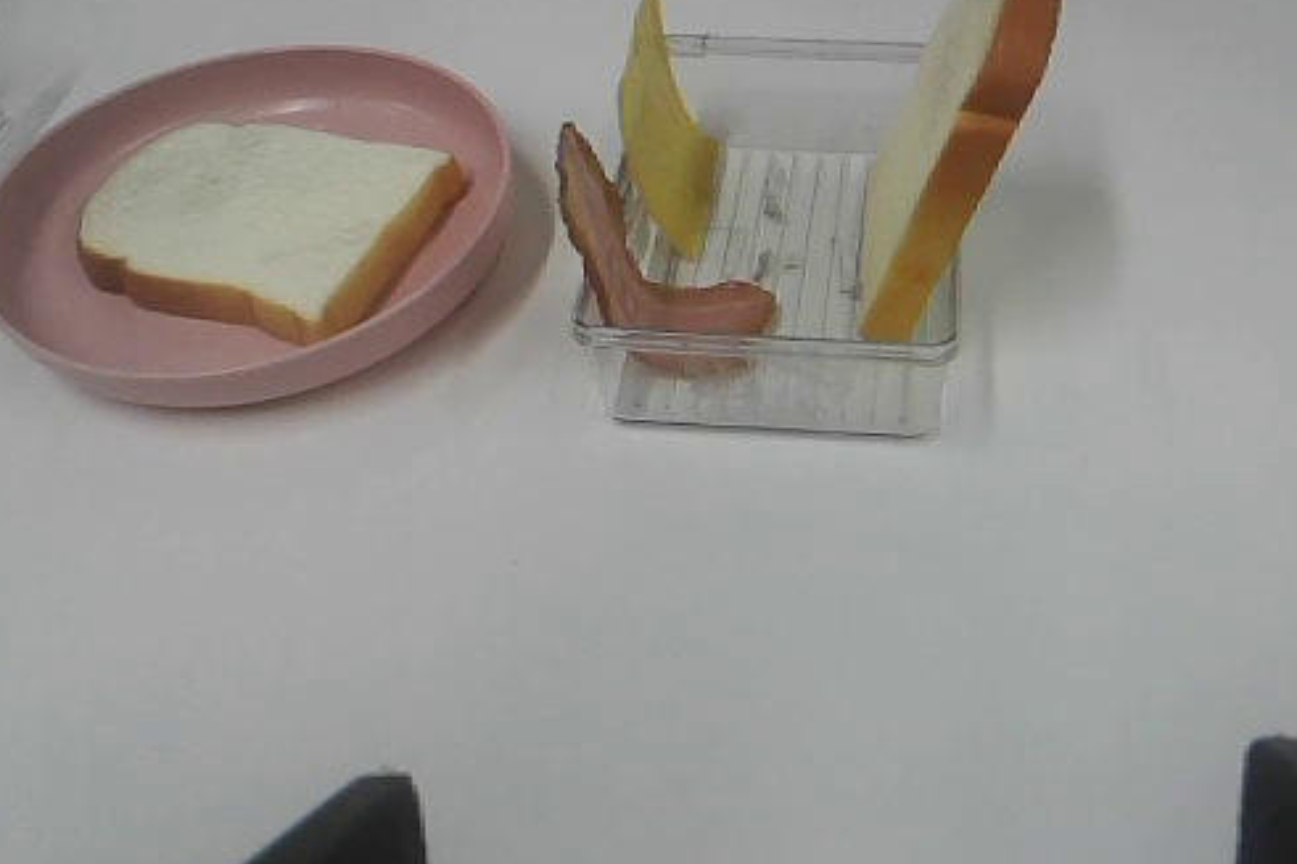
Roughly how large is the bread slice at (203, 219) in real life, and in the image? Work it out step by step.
Physical size ≈ 12.9 cm
Edge pixels: (89, 201), (412, 253)
Size in pixels = √((412 - 89)² + (253 - 201)²) = 327 px
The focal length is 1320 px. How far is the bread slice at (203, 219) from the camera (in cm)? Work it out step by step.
Distance from the camera = focal length · physical size / size in pixels = 1320 · 12.9 / 327 = 52.1 cm
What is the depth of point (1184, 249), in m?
0.544
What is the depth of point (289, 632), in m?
0.426
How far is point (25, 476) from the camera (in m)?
0.469
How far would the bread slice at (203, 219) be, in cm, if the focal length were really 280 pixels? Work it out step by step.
Distance from the camera = focal length · physical size / size in pixels = 280 · 12.9 / 327 = 11.0 cm
